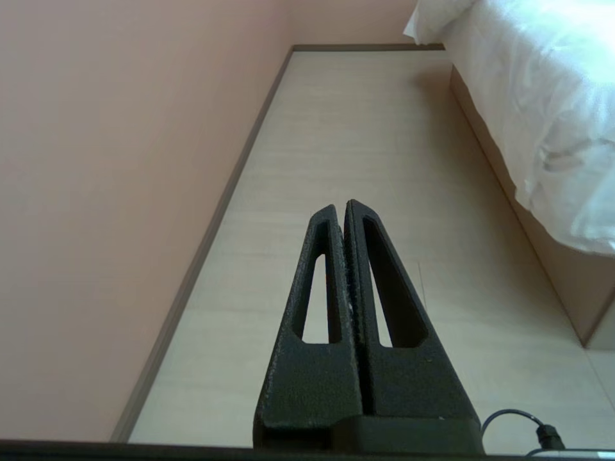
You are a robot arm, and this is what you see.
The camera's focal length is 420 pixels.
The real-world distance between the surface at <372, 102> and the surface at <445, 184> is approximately seventy-three centimetres.
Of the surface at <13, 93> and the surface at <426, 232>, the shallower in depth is the surface at <13, 93>.
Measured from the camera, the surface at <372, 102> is one hundred ninety-two centimetres away.
